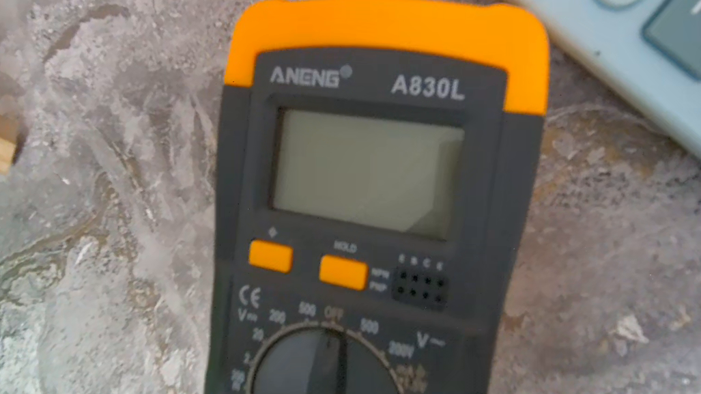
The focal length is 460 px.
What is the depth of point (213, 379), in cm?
11.3
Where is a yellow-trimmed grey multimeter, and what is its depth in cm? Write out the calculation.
Pixel: (385, 107)
Opposite edges: (213, 302), (498, 321)
Size in pixels = sqrt((498 - 213)^2 + (321 - 302)^2) = 286 px
Real size: about 6.5 cm
Distance from the camera = focal length * real size / size in pixels = 460 * 6.5 / 286 = 10.5 cm
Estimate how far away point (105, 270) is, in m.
0.163
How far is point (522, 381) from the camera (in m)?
0.120
